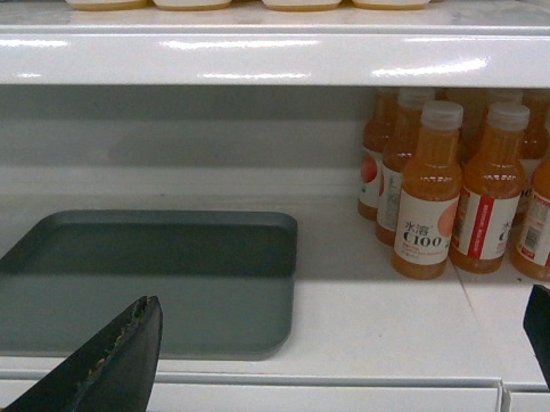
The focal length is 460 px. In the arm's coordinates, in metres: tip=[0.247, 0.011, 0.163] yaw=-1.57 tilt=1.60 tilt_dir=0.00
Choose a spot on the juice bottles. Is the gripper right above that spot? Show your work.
Juice bottles: pixel (464, 197)
Going straight down, the gripper lands: below the image
Error right in the image ≈ 0.166 m
Error up in the image ≈ 0.374 m
Image right, in the arm's axes = (cos(yaw), sin(yaw)) = (cos(-1.57), sin(-1.57)) = (0.001, -1.000)
Image up, in the arm's axes = (-sin(yaw), cos(yaw)) = (1.000, 0.001)
Move = error right * image right + error up * image up = 0.166 * (0.001, -1.000) + 0.374 * (1.000, 0.001) = (0.374, -0.166) m
Target = tip + move = (0.247, 0.011) + (0.374, -0.166) = (0.621, -0.155) m
Distance to move = sqrt(0.374^2 + (-0.166)^2) = 0.409 m
Lined up (within 0.02 m)? 0.409 >= 0.02, so no
